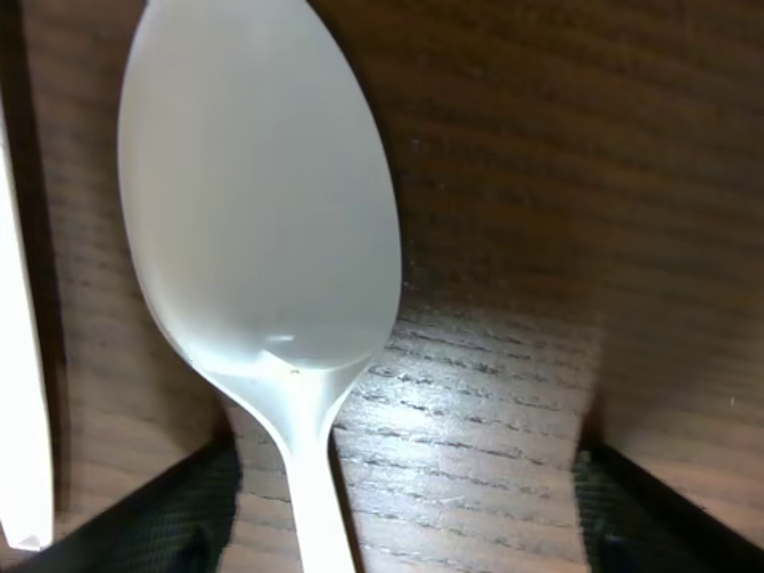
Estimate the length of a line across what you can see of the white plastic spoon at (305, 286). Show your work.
Actual size ≈ 3.7 cm
Endpoints: (140, 286), (400, 286)
Size in pixels = 400 − 140 = 260 px
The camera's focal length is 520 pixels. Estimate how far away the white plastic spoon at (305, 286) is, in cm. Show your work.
Depth = focal length × actual size ÷ size in pixels = 520 × 3.7 ÷ 260 = 7.4 cm
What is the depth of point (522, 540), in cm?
10.4
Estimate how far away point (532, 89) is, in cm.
6.4
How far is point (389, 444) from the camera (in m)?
0.092
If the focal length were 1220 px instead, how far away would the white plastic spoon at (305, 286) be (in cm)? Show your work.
Depth = focal length × actual size ÷ size in pixels = 1220 × 3.7 ÷ 260 = 17.4 cm
